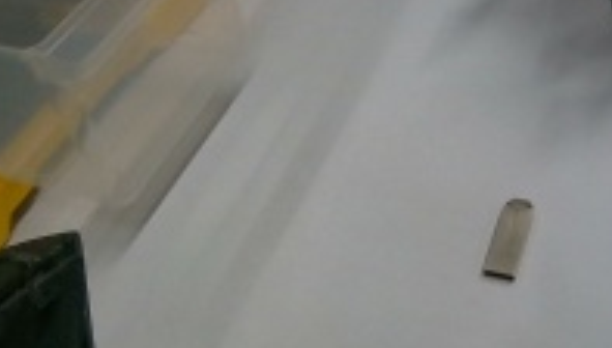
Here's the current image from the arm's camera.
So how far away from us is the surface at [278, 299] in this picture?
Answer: Around 10.4 inches.
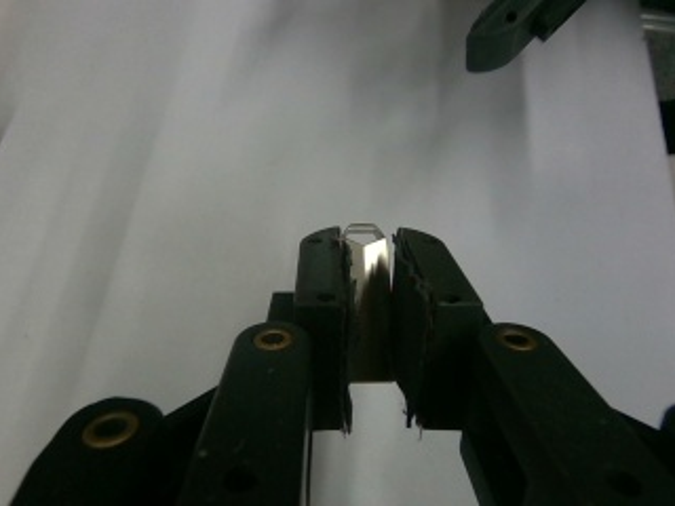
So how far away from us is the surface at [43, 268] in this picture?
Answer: Around 6.5 inches.
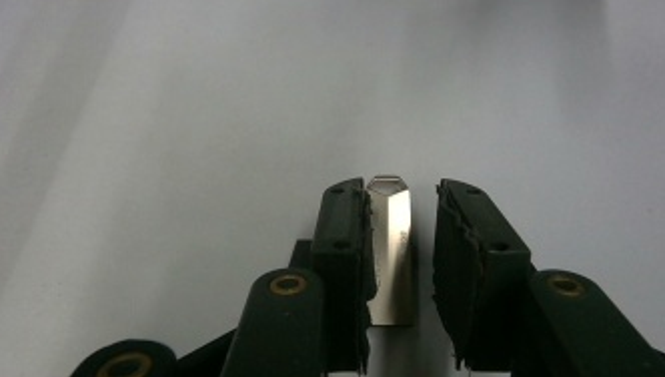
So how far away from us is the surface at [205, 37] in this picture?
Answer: Around 5.6 inches.
